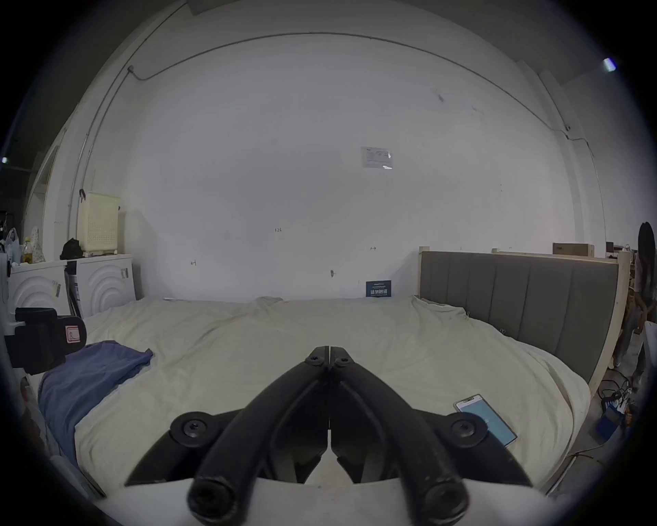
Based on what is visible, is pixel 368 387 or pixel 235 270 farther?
pixel 235 270

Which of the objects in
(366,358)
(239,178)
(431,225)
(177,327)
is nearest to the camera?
(366,358)

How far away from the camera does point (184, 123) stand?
42.02 inches

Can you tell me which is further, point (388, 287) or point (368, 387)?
point (388, 287)

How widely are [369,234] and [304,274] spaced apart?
0.495 meters

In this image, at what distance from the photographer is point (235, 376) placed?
42.0 cm

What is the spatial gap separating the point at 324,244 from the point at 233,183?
75.8cm

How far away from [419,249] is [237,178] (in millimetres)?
1344

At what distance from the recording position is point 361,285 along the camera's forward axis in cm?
125.5

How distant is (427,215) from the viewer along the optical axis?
1253mm

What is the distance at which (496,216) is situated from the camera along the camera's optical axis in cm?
128.6

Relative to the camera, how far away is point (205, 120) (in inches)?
42.72

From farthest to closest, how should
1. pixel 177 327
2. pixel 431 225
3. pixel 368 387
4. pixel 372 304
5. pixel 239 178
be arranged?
pixel 431 225 → pixel 239 178 → pixel 372 304 → pixel 177 327 → pixel 368 387

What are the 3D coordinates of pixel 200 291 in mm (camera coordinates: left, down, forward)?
(912, 201, 1181)

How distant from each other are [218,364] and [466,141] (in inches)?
86.13

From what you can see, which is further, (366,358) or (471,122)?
(471,122)

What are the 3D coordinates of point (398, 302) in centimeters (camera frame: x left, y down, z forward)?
(-39.2, 22.0, 103.1)

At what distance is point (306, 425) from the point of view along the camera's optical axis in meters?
0.065

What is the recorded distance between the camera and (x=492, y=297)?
1.798 feet

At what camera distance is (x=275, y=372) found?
0.461m

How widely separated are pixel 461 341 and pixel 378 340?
0.940 ft

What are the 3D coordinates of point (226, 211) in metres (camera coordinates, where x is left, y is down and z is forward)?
(0.689, -0.348, 1.165)

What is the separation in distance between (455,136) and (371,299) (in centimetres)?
155.0
